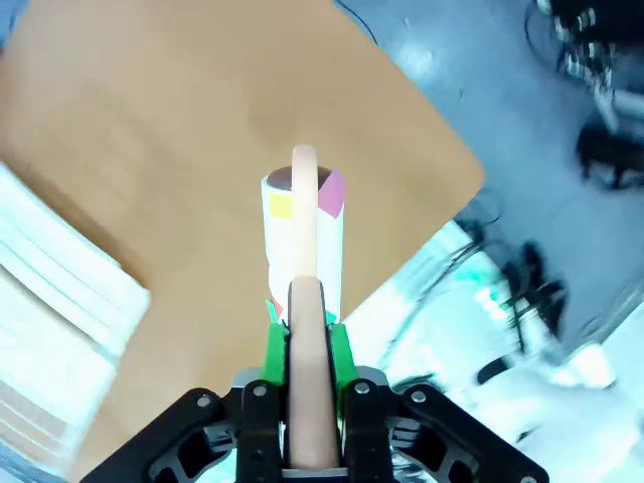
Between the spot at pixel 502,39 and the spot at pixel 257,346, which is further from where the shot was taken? That would be the spot at pixel 502,39.
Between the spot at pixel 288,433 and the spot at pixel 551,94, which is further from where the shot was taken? That would be the spot at pixel 551,94.
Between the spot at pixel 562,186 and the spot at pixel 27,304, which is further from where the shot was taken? That would be the spot at pixel 562,186.
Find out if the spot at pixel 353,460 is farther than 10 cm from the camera No
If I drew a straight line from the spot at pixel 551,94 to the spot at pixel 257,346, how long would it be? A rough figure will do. I'd say 136 cm.
